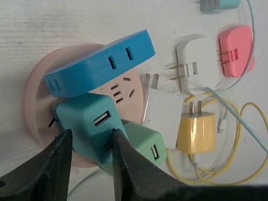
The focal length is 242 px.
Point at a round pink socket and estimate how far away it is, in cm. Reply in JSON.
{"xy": [36, 98], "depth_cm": 17.2}
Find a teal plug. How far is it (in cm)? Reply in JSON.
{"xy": [89, 116], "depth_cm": 13.6}
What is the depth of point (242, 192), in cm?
3.4
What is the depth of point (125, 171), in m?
0.09
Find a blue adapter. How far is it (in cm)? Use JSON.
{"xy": [101, 64], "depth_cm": 12.4}
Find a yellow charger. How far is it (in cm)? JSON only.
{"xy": [197, 132], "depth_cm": 26.5}
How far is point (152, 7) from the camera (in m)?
0.25
